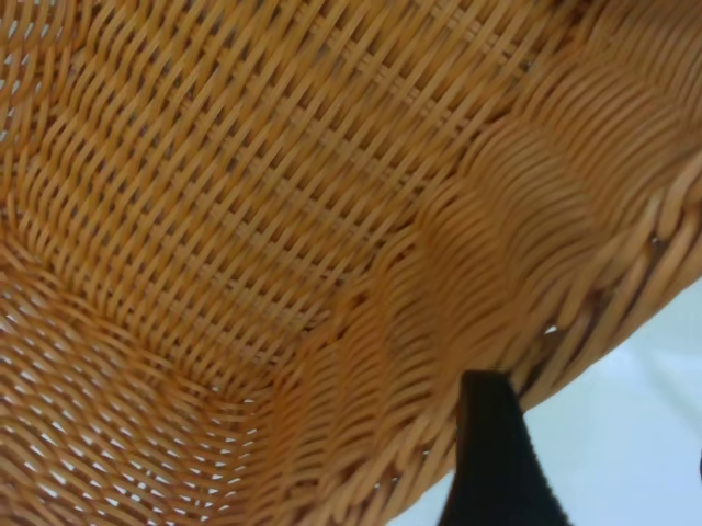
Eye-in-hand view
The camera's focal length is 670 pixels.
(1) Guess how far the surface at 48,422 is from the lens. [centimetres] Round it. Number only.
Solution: 24
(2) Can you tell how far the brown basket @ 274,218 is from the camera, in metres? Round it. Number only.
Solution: 0.22
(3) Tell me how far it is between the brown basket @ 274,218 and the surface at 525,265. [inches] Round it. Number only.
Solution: 4
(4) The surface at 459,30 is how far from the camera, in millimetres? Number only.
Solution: 181
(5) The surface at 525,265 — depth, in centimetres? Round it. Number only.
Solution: 15
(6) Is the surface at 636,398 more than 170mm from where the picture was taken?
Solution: yes
